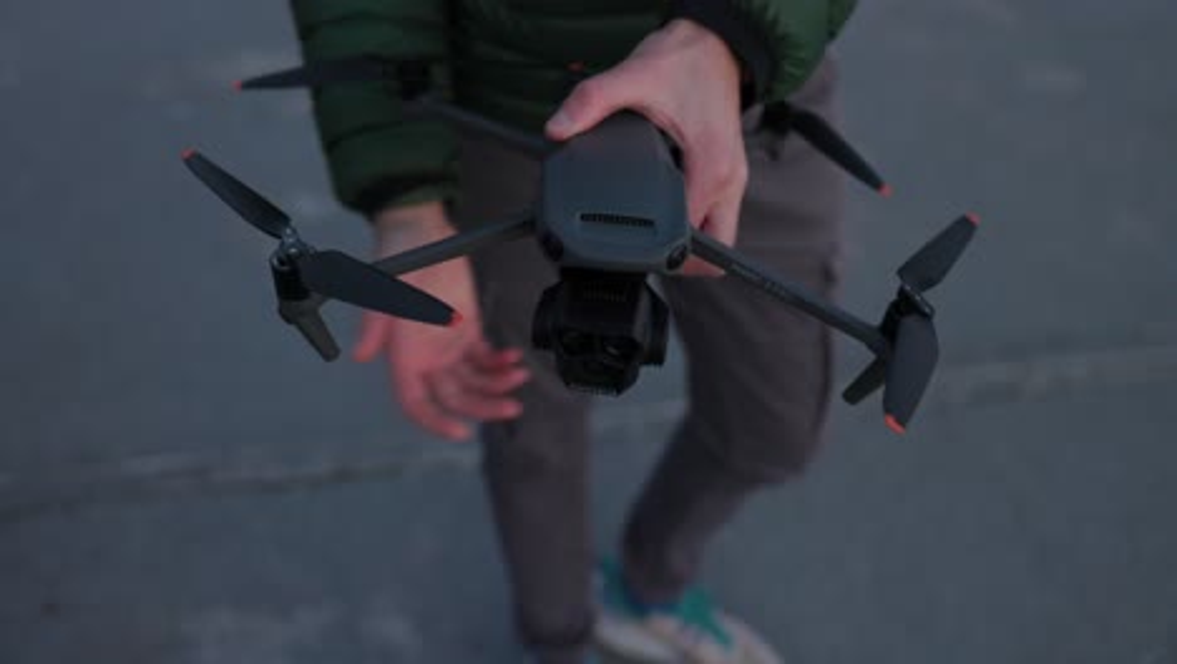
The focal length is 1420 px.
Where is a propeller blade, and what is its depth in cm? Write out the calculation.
Position in the image: (370, 287)
Opposite edges: (300, 262), (458, 320)
Apparent span = sqrt((458 - 300)^2 + (320 - 262)^2) = 168 px
Real span ≈ 10.0 cm
Depth = focal length * real span / apparent span = 1420 * 10.0 / 168 = 84.5 cm
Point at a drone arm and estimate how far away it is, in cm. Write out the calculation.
Position in the image: (788, 293)
Opposite edges: (692, 240), (889, 348)
Apparent span = sqrt((889 - 692)^2 + (348 - 240)^2) = 225 px
Real span ≈ 13.6 cm
Depth = focal length * real span / apparent span = 1420 * 13.6 / 225 = 85.8 cm
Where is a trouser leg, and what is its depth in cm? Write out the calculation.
Position in the image: (743, 365)
Opposite edges: (662, 602), (833, 74)
Apparent span = sqrt((833 - 662)^2 + (602 - 74)^2) = 555 px
Real span ≈ 50.7 cm
Depth = focal length * real span / apparent span = 1420 * 50.7 / 555 = 129.7 cm
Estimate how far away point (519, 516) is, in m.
1.42
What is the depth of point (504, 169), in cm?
120.3
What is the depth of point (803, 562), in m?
1.79
